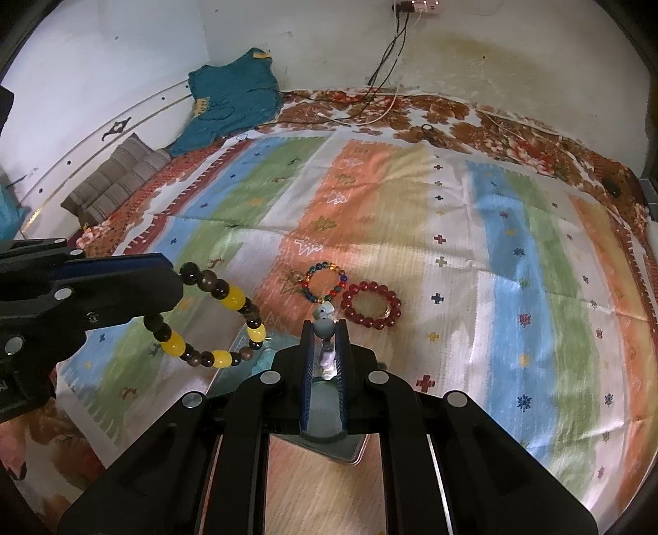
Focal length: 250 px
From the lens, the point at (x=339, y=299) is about three hundred eighteen millimetres away.
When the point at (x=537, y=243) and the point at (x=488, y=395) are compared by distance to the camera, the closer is the point at (x=488, y=395).
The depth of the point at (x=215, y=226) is four hundred thirteen millimetres.
